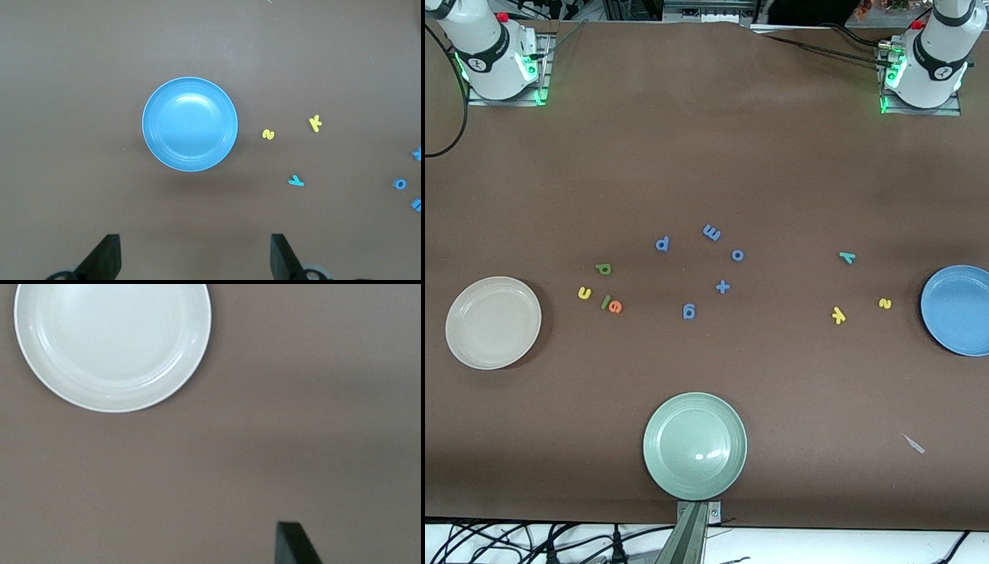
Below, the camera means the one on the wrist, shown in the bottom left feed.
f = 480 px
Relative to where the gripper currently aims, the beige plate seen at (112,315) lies 4.6 cm left and 6.3 cm up.
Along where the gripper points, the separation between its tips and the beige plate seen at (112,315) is 35.3 cm.
